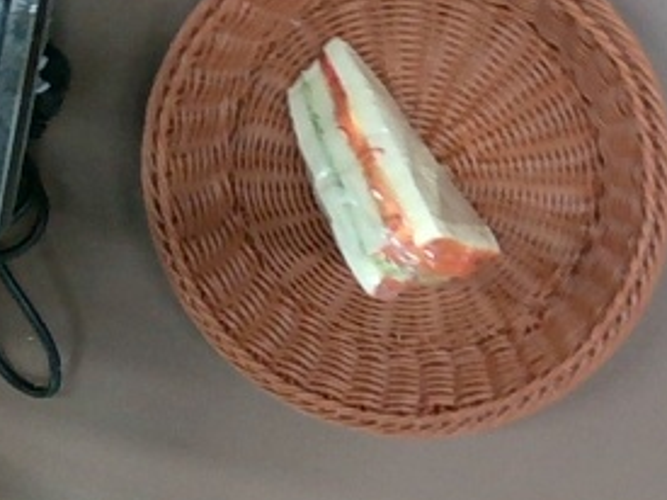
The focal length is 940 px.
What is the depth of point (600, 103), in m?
0.522
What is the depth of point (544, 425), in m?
0.607
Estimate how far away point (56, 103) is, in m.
0.570
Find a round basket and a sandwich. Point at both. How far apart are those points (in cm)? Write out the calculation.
Round basket: pixel (503, 57), depth ≈ 53.1 cm
Sandwich: pixel (401, 224), depth ≈ 44.7 cm
Offset across the image ≈ 10.9 cm
Depth offset = 53.1 - 44.7 = 8.4 cm
Distance = √(offset across the image² + depth offset²) = √(10.9² + 8.4²) = 13.8 cm
